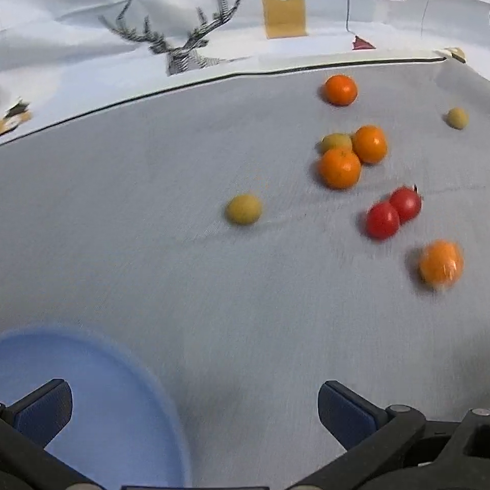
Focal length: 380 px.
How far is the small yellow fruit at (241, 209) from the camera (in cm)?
30.8
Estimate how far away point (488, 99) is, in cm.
34.3
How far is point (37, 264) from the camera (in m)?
0.304
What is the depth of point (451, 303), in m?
0.259
